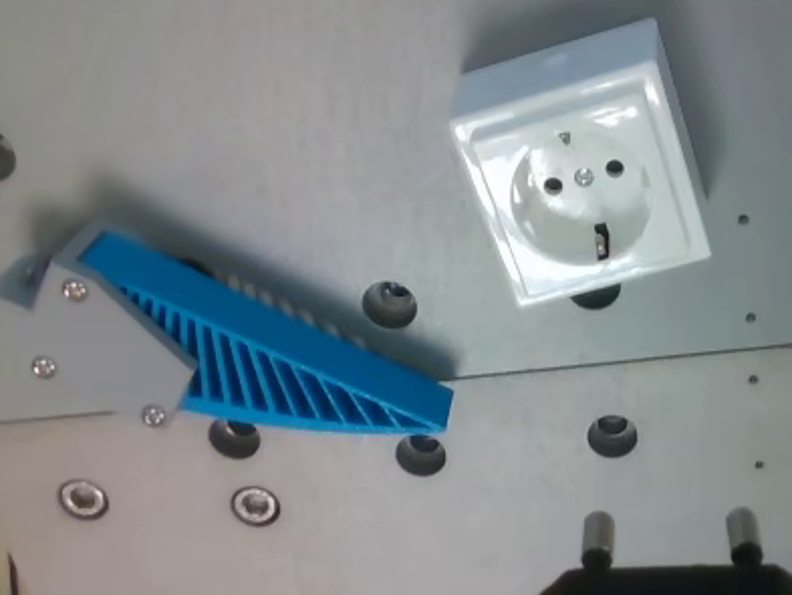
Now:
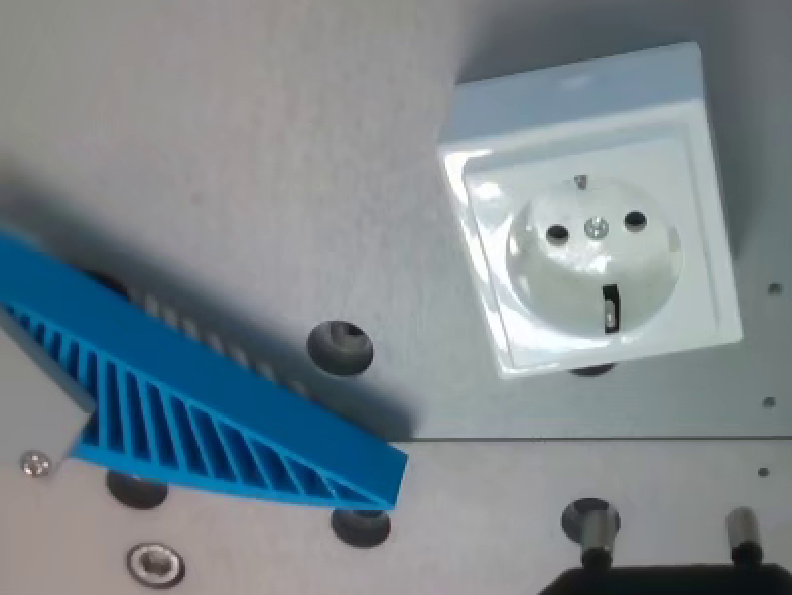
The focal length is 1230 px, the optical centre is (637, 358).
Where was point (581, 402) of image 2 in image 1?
[592, 332]
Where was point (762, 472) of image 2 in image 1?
[752, 380]
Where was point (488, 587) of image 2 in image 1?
[532, 501]
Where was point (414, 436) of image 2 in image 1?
[457, 375]
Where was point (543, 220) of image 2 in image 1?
[540, 176]
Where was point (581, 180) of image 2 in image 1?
[565, 137]
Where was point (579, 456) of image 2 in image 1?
[596, 380]
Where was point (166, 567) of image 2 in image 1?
[264, 508]
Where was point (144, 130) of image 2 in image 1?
[214, 137]
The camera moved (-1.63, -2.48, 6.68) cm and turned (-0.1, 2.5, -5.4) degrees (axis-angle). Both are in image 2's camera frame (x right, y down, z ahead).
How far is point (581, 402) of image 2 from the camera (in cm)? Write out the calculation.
Same point in image 1: (592, 332)
Lens distortion: small
With the camera's turn undone = (592, 332) rotated by (0.1, -2.5, 5.4) degrees = (541, 323)
Shift in y = 323 - 402 = -79 px
Pixels from centre = 323 - 358 = -35 px
Depth = (focal length · move down - pixels from centre · move ahead) / shift = (1230 · (-2.48) - (-35) · 6.68) / (-79) = (-3050.4 - (-233.8)) / (-79) = -2816.6 / (-79) = 35.7 cm
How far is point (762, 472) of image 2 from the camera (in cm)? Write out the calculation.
Same point in image 1: (752, 380)
Lens distortion: small
With the camera's turn undone = (752, 380) rotated by (0.1, -2.5, 5.4) degrees = (696, 386)
Shift in y = 386 - 472 = -86 px
Pixels from centre = 386 - 358 = 28 px
Depth = (focal length · move down - pixels from centre · move ahead) / shift = (1230 · (-2.48) - 28 · 6.68) / (-86) = (-3050.4 - 187.04) / (-86) = -3237.44 / (-86) = 37.6 cm
